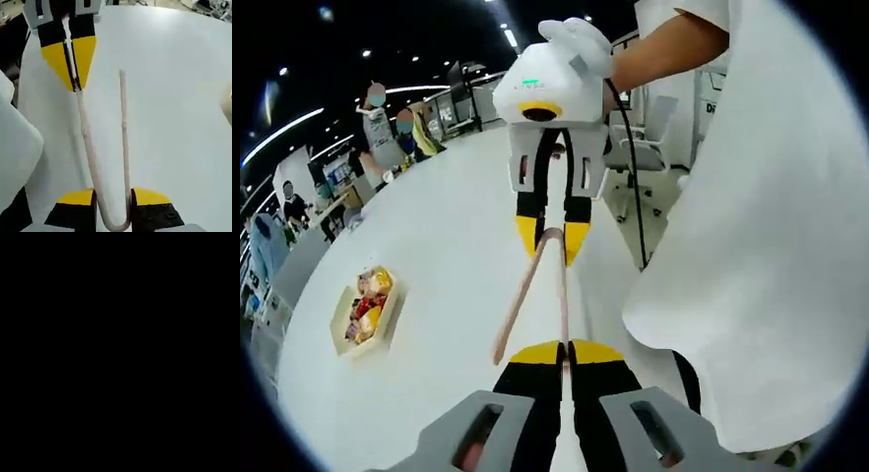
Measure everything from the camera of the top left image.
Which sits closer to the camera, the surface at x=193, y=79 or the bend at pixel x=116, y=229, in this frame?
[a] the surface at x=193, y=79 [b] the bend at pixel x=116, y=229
b
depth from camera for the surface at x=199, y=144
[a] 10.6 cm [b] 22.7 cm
b
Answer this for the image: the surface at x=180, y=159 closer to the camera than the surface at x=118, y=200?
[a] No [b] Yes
a
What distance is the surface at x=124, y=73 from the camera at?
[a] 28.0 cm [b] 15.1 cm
a
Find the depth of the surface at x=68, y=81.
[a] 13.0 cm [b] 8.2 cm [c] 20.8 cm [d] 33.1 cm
a
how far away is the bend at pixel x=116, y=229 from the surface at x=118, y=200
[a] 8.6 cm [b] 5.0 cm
a
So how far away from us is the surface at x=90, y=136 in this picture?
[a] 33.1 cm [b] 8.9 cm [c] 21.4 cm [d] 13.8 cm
c
